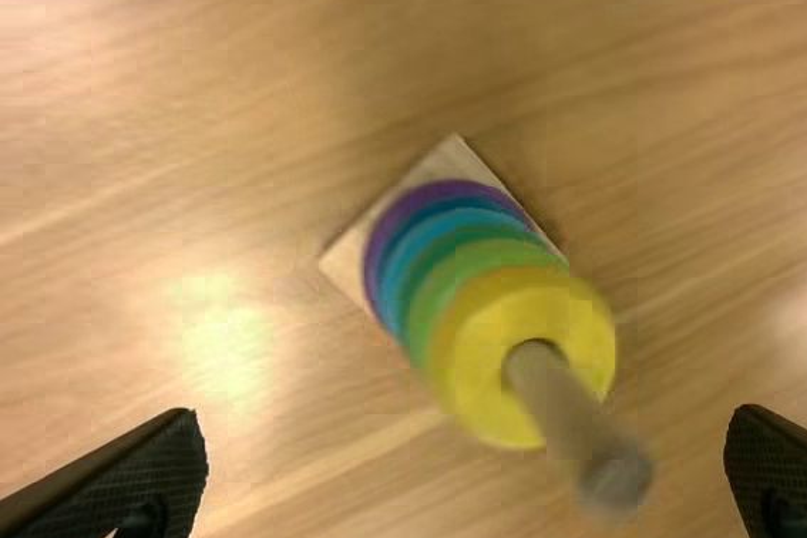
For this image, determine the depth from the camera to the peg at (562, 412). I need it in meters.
The depth is 0.107 m.
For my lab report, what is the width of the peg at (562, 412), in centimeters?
Close to 1.3 cm.
